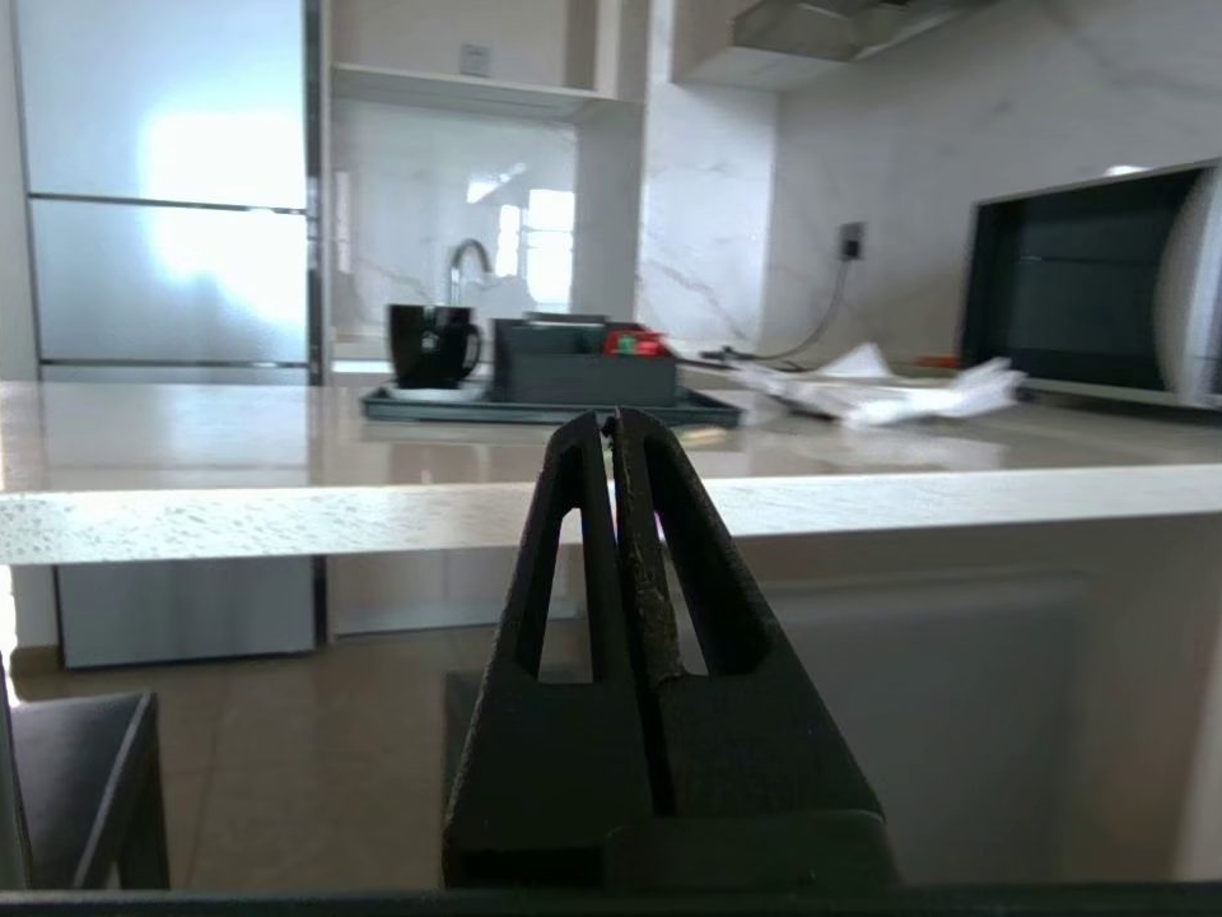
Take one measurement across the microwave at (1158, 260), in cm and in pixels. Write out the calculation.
Physical span ~ 26.7 cm
Edge pixels: (1158, 170), (1158, 404)
Span in pixels = 404 - 170 = 234 px
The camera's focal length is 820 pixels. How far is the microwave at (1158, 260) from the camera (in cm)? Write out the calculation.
Depth = focal length * physical span / span in pixels = 820 * 26.7 / 234 = 93.6 cm
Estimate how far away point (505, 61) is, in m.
2.70
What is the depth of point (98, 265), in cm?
190.6
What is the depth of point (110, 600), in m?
2.06
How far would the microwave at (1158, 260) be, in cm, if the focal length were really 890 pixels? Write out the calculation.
Depth = focal length * physical span / span in pixels = 890 * 26.7 / 234 = 101.6 cm
